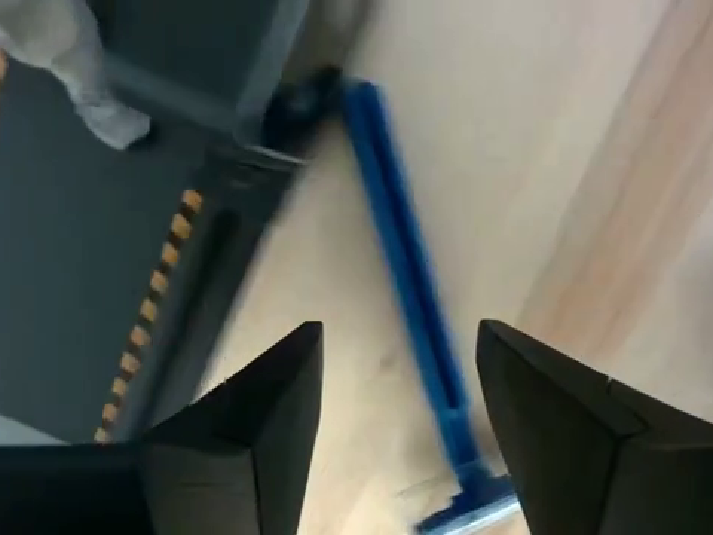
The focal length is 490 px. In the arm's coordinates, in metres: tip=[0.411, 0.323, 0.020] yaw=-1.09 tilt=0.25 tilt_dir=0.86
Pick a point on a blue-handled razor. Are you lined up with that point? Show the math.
Blue-handled razor: at (412, 320)
Going straight down, the gripper lands at: (413, 336)
Offset right in the picture: about 0.000 m
Offset up in the picture: about 0.004 m
Picture right, in the arm's axes = (cos(yaw), sin(yaw)) = (cos(-1.09), sin(-1.09)) = (0.462, -0.887)
Picture up, in the arm's axes = (-sin(yaw), cos(yaw)) = (0.887, 0.462)
Move = offset right * picture right + offset up * picture up = 0.000 * (0.462, -0.887) + 0.004 * (0.887, 0.462) = (0.004, 0.002) m
New position = tip + move = (0.411, 0.323) + (0.004, 0.002) = (0.415, 0.325) m
Length of the move = sqrt(0.004^2 + 0.002^2) = 0.004 m
Lined up (within 0.02 m)? 0.004 < 0.02, so yes
